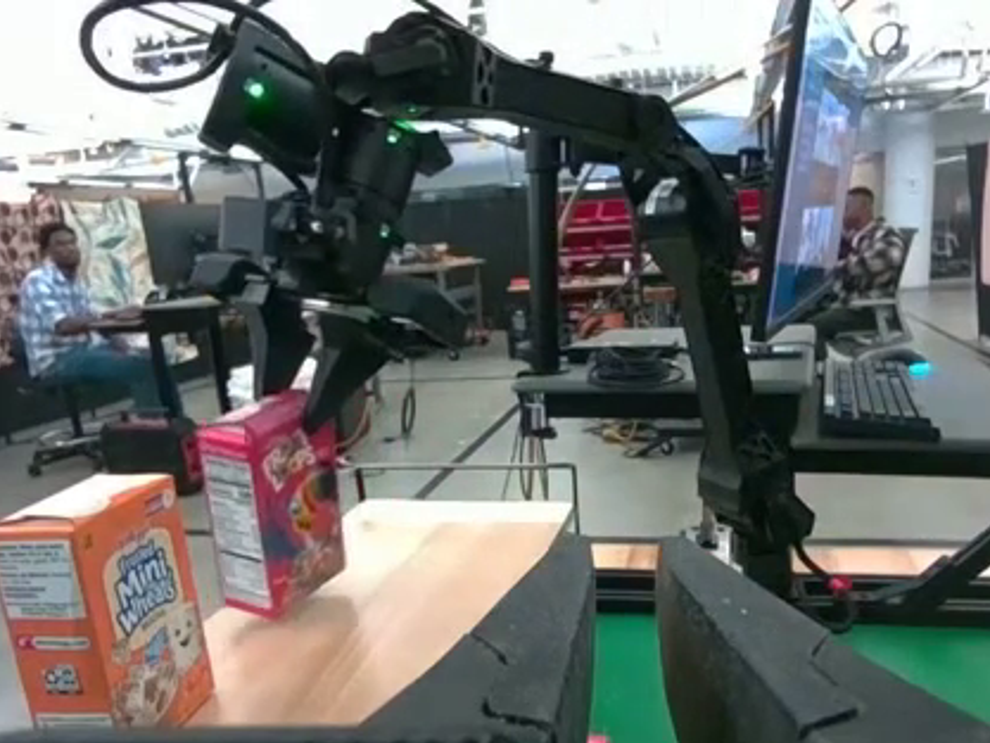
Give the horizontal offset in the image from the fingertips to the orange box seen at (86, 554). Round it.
left: 21 cm
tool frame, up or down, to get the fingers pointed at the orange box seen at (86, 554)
down
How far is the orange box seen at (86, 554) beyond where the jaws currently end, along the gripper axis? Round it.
19 cm
